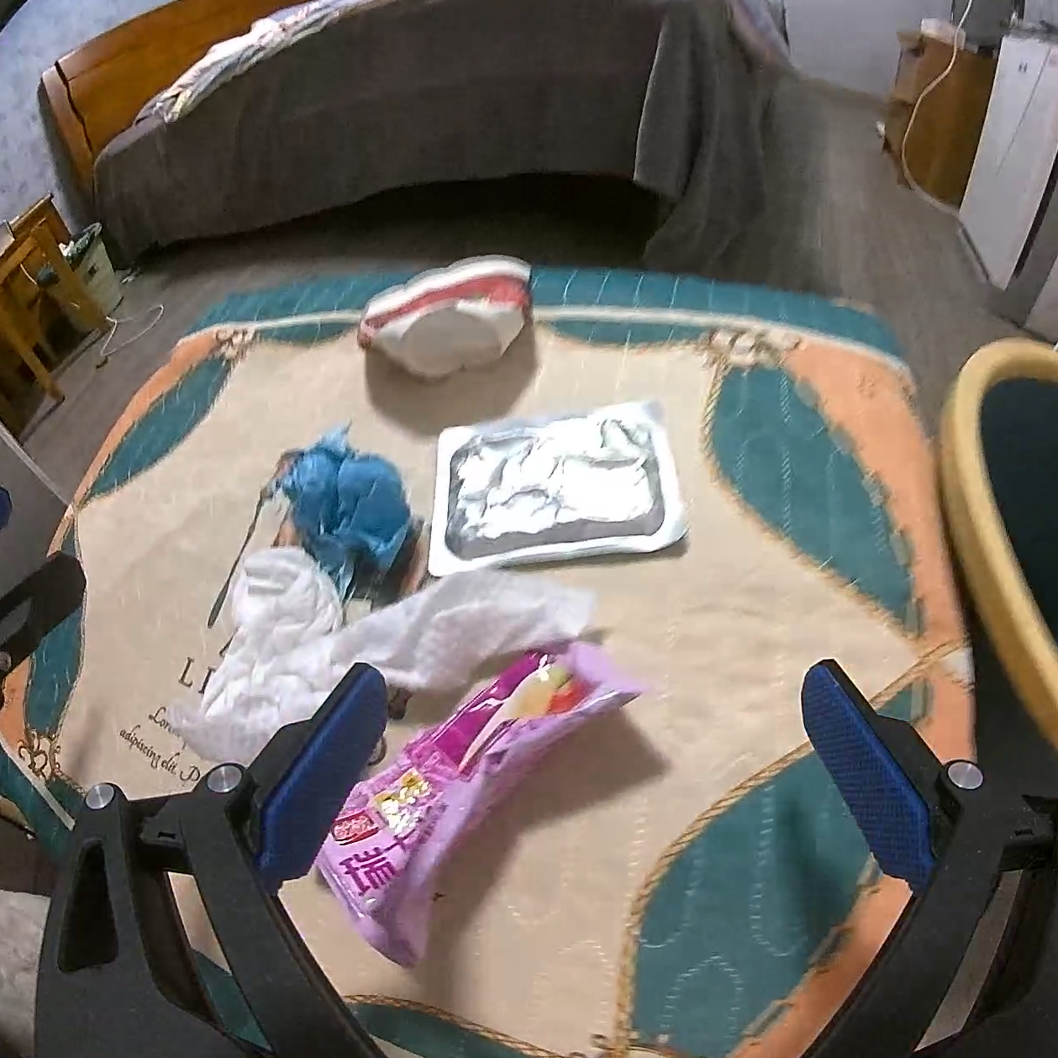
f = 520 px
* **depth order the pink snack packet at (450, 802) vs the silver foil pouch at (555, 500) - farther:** the silver foil pouch
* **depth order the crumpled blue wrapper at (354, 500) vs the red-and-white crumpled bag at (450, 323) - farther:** the red-and-white crumpled bag
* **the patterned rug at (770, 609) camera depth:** 17 cm
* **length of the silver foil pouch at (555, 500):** 10 cm
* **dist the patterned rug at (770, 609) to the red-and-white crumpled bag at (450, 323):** 17 cm
